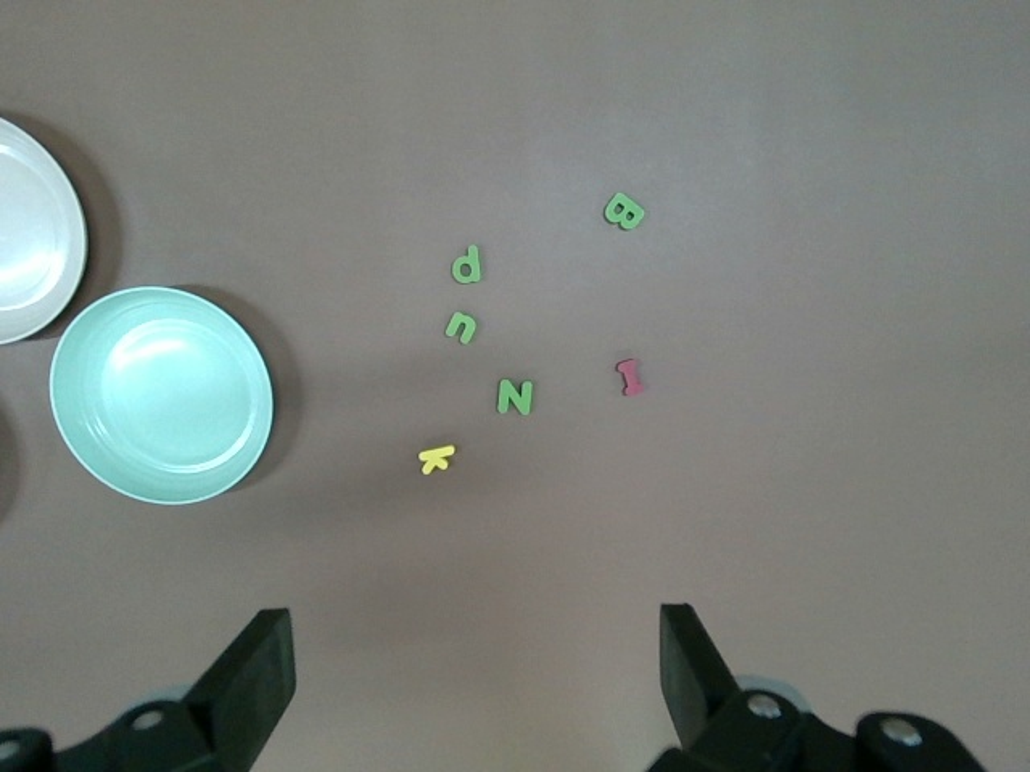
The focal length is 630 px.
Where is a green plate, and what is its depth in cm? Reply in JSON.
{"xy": [158, 378], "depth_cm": 56.7}
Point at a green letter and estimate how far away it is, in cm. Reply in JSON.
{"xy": [509, 398], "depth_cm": 57.7}
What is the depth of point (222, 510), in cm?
59.8
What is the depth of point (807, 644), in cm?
62.6
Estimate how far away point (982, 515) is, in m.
0.603
